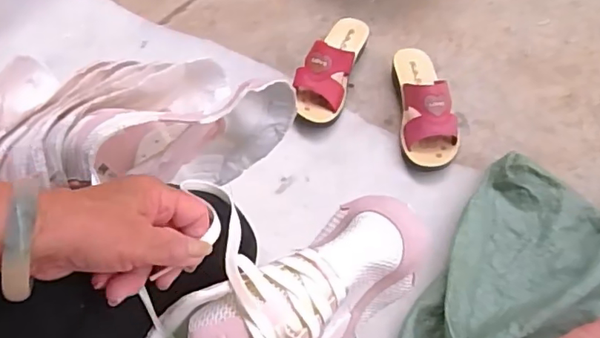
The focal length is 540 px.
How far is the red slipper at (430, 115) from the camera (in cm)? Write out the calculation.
Edge pixels: (417, 48), (431, 168)
Actual span across the view ≈ 19.0 cm
Span in the image = √((431 - 417)² + (168 - 48)²) = 121 px
Distance from the camera = focal length × actual span / span in the image = 540 × 19.0 / 121 = 84.8 cm
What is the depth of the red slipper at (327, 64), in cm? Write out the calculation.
Edge pixels: (346, 17), (308, 121)
Actual span across the view ≈ 18.3 cm
Span in the image = √((346 - 308)² + (121 - 17)²) = 111 px
Distance from the camera = focal length × actual span / span in the image = 540 × 18.3 / 111 = 89.0 cm
